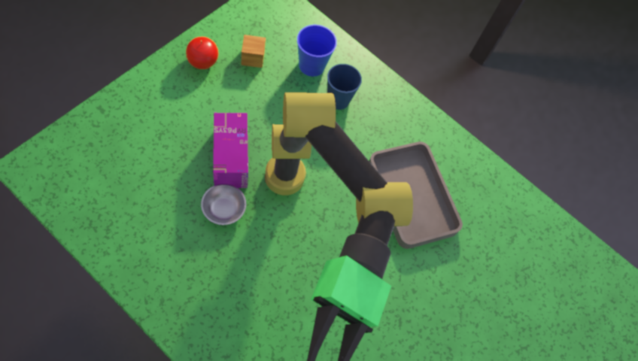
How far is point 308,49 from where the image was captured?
55.02 inches

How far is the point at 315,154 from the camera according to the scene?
1.304 meters

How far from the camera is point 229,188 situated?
1223mm

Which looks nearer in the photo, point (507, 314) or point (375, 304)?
point (375, 304)

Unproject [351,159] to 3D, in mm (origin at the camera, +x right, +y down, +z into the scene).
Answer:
(47, -31, 847)

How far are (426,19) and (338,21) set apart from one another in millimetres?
415

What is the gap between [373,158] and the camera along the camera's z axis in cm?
128.7

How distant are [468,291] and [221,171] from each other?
22.09 inches

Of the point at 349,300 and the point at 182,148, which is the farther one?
the point at 182,148

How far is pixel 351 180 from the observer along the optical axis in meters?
0.851

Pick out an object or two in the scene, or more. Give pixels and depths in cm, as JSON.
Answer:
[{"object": "tray", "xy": [426, 193], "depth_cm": 129.5}, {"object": "box", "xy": [230, 149], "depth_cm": 120.0}, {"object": "block", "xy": [253, 51], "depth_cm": 134.1}, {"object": "bowl", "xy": [223, 204], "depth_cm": 122.2}]

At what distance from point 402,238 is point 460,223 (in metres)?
0.134

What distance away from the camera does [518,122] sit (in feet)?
8.285

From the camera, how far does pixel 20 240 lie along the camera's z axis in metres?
2.035

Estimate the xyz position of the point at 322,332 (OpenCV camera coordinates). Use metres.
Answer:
(0.004, 0.193, 0.749)

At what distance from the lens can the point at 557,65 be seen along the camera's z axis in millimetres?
2691

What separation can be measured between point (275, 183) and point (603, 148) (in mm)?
1853

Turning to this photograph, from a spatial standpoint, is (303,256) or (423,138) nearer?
(303,256)
